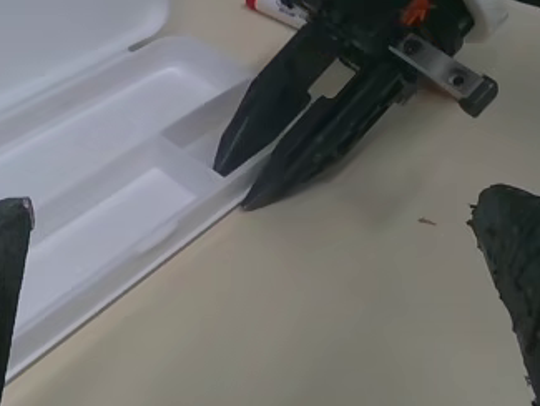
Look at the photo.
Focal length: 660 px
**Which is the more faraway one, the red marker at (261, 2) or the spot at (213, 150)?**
red marker at (261, 2)

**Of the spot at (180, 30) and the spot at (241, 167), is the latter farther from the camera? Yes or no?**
no

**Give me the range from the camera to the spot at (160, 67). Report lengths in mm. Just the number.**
342

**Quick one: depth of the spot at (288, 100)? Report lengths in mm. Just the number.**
287

